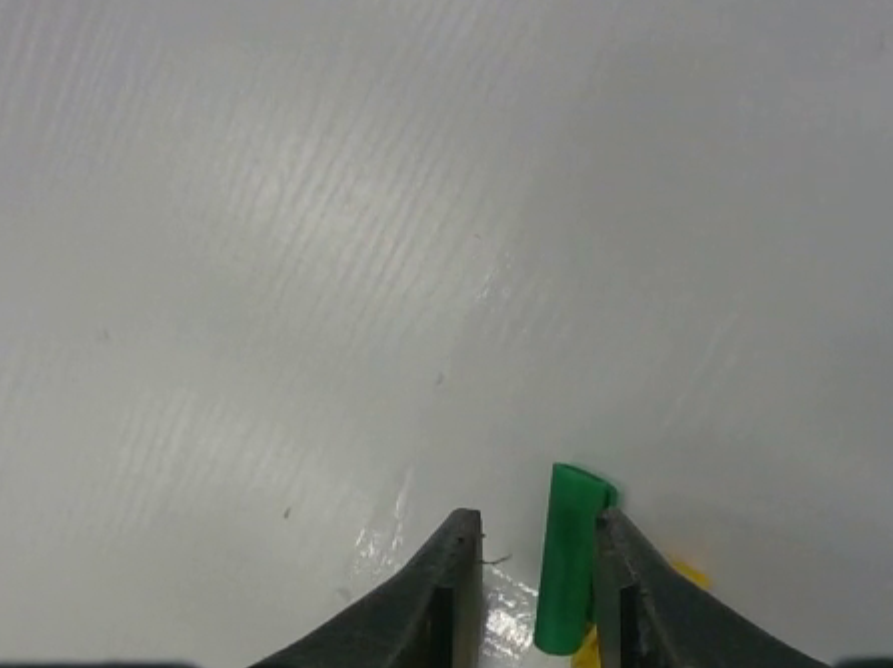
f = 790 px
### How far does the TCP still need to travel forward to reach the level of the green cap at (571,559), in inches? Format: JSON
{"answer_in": 0.2}

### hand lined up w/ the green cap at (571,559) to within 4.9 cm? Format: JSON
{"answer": true}

